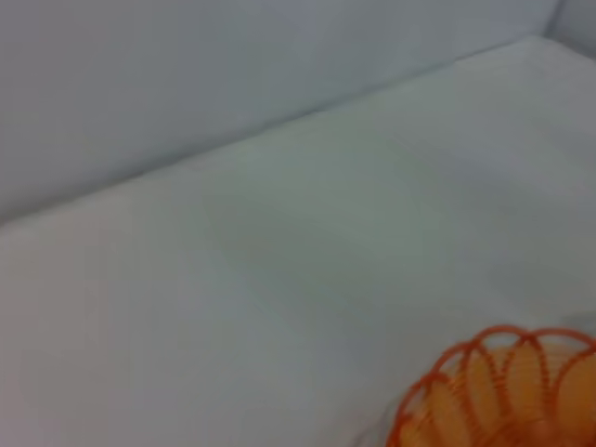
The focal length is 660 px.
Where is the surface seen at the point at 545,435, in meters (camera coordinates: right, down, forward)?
(0.117, 0.101, 0.311)

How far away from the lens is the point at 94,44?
0.387 m

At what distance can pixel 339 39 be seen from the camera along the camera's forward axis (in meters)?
0.547

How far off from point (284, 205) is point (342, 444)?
0.613 feet

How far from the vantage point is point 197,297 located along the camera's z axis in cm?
37.4

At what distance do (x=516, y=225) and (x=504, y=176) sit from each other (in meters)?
0.066

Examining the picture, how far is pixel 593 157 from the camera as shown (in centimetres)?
59.8

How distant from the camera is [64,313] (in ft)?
1.142

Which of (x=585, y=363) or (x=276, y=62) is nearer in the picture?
(x=585, y=363)

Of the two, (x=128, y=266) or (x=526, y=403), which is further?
(x=128, y=266)

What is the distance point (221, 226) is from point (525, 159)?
0.290 metres

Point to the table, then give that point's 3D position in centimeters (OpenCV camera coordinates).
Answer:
(306,211), at (0.6, -0.8, 45.5)

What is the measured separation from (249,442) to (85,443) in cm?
7.3

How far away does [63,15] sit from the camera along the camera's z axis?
36.3cm

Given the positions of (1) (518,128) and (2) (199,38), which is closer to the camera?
(2) (199,38)

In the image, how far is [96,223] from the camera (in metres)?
0.407

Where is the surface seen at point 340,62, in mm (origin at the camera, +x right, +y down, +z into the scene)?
(37, -138, 567)

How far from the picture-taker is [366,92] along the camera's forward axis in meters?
0.616
